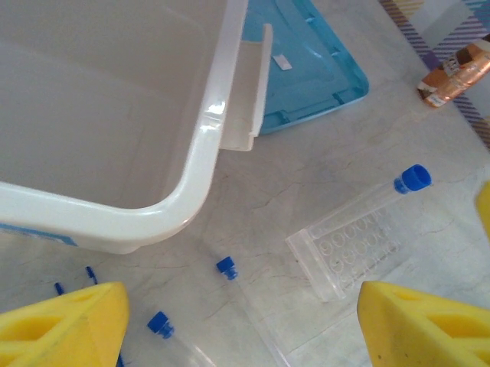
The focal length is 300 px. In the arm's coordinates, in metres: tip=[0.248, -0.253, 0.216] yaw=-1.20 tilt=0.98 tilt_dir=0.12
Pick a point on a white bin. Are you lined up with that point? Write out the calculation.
White bin: at (207, 153)
Spot straight below the gripper: (166, 324)
Gap right in the picture ≈ -0.009 m, after correcting for the viewing angle (in raw pixels, the point is right of the landing spot)
Gap up in the picture ≈ 0.065 m
Picture right, in the arm's axes = (cos(yaw), sin(yaw)) = (cos(-1.20), sin(-1.20)) = (0.362, -0.932)
Picture up, in the arm's axes = (-sin(yaw), cos(yaw)) = (0.932, 0.362)
Move = gap right × picture right + gap up × picture up = -0.009 × (0.362, -0.932) + 0.065 × (0.932, 0.362) = (0.057, 0.032) m
Goal = tip + move = (0.248, -0.253) + (0.057, 0.032) = (0.305, -0.221) m
Length of the move = √(0.057² + 0.032²) = 0.065 m
Lined up (within 0.02 m)? 0.065 ≥ 0.02, so no
